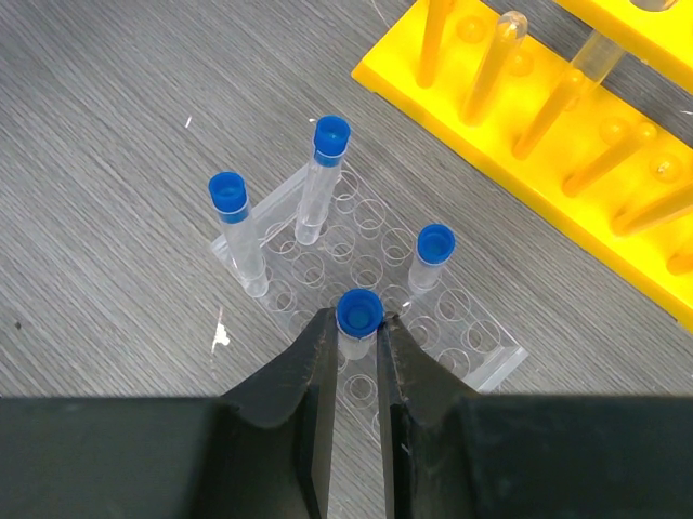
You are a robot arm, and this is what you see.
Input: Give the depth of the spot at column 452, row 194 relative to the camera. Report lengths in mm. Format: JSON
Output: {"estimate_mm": 252}
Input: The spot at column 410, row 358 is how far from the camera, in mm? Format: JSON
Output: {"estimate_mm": 101}
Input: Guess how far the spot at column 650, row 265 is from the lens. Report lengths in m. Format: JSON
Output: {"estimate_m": 0.225}
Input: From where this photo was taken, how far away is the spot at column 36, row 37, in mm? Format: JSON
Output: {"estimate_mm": 283}
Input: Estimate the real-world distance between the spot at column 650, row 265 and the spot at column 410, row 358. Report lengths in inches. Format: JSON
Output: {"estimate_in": 7.3}
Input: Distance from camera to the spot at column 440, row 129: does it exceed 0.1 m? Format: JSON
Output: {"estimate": true}
